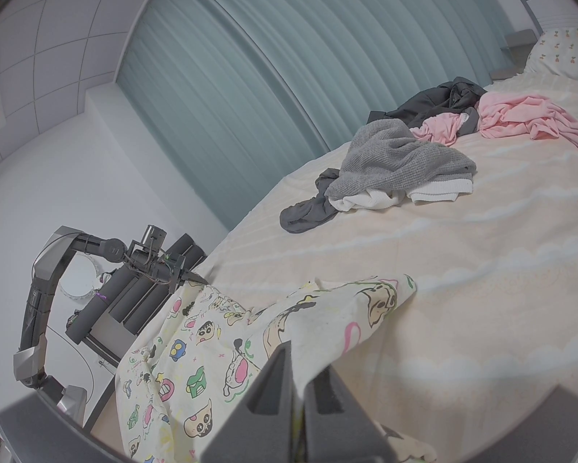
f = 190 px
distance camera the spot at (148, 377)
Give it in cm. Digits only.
20.5
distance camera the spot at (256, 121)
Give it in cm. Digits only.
147.3
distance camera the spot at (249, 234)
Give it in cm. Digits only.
62.2
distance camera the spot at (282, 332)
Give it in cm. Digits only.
9.8
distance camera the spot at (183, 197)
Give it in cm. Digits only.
209.7
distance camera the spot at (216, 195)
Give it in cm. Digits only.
216.8
